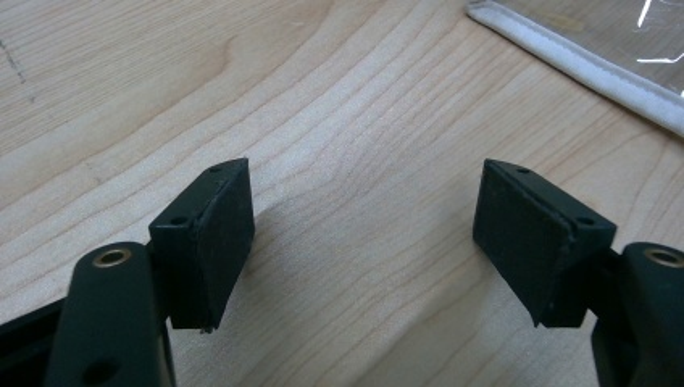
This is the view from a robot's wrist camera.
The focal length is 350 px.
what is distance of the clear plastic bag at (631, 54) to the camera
The range from the camera to the clear plastic bag at (631, 54) is 13.7 cm.
